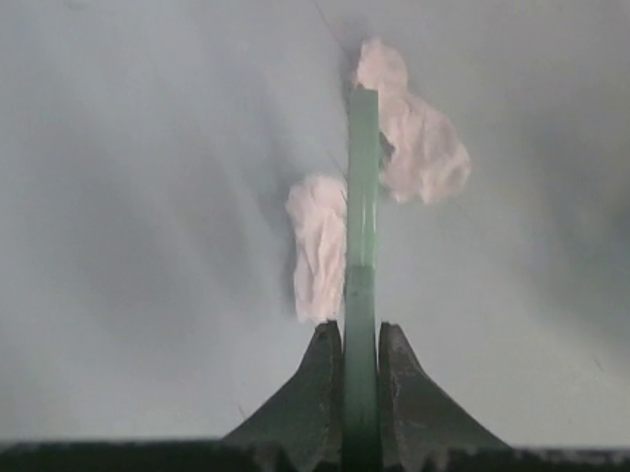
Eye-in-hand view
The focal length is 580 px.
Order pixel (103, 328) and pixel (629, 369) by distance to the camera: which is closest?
pixel (629, 369)

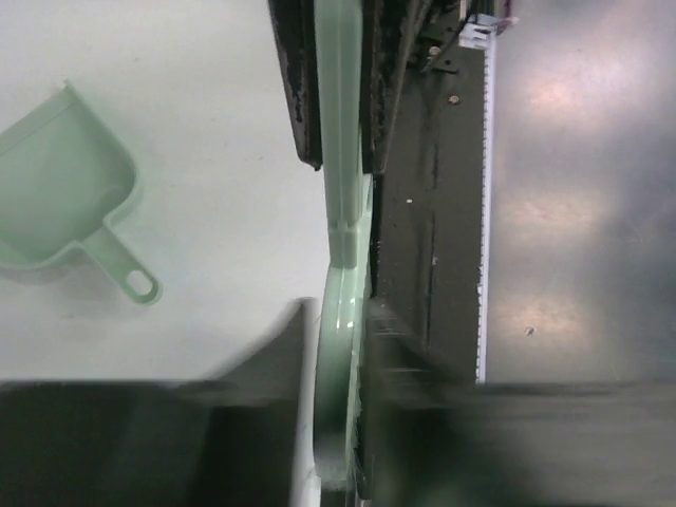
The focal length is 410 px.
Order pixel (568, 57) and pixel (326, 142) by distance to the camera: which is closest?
pixel (326, 142)

